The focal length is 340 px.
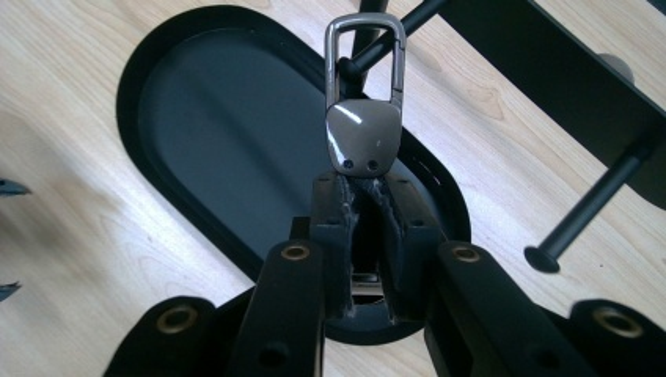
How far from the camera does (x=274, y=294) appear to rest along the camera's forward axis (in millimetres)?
61

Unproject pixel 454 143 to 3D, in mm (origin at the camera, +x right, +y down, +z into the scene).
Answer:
(102, -37, 285)

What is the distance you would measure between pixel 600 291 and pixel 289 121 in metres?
0.288

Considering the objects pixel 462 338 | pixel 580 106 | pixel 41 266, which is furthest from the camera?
pixel 41 266

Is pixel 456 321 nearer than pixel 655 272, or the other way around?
pixel 456 321

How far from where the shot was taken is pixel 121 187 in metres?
0.272

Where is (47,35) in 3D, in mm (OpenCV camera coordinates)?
(-238, -128, 284)

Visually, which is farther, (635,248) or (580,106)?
(635,248)

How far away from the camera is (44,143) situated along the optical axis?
275 mm

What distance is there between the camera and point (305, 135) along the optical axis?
27.9cm

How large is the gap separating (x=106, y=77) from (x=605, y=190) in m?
0.336

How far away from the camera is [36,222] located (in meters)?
0.268

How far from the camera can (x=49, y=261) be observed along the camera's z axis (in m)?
0.265

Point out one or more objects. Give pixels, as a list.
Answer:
- peg [393, 36]
- keychain [363, 118]

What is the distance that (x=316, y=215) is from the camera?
83mm

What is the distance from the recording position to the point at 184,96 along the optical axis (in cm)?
28.0

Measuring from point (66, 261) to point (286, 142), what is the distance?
0.642 feet

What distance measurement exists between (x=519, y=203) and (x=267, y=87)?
229 millimetres
